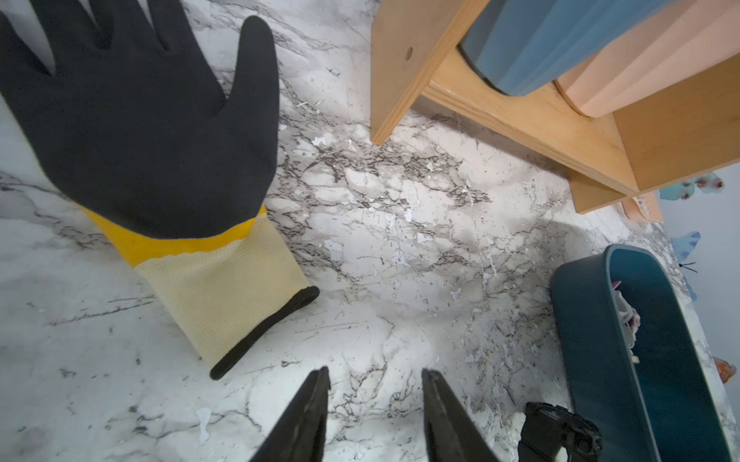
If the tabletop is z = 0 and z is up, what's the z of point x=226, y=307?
It's 0.020 metres up.
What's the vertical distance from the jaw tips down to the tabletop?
The drop is 0.093 metres.
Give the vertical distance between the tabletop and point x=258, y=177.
Its height is 0.030 metres.
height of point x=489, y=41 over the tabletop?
It's 0.100 metres up.
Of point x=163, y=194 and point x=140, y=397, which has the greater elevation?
Point x=163, y=194 is higher.
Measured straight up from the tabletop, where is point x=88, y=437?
Its height is 0.000 metres.
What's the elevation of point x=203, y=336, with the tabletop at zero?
It's 0.022 metres up.
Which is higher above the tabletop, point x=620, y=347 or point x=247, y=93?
Point x=620, y=347 is higher.
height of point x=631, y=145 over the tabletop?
Its height is 0.080 metres.
